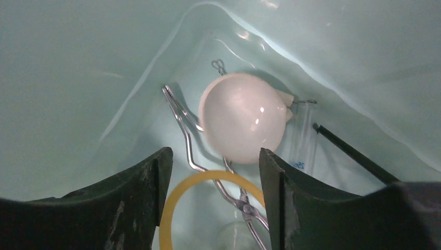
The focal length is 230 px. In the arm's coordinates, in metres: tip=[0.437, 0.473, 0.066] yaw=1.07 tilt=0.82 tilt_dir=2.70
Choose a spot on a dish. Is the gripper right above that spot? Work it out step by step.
Dish: at (243, 117)
Going straight down, the gripper lands at: (217, 150)
Offset right in the image ≈ 0.018 m
Offset up in the image ≈ 0.022 m
Image right, in the arm's axes = (cos(yaw), sin(yaw)) = (cos(1.07), sin(1.07)) = (0.480, 0.877)
Image up, in the arm's axes = (-sin(yaw), cos(yaw)) = (-0.877, 0.480)
Move = offset right · image right + offset up · image up = 0.018 · (0.480, 0.877) + 0.022 · (-0.877, 0.480) = (-0.011, 0.026) m
New position = tip + move = (0.437, 0.473) + (-0.011, 0.026) = (0.426, 0.499) m
Length of the move = √((-0.011)² + 0.026²) = 0.028 m
Lined up (within 0.02 m)? 0.028 ≥ 0.02, so no
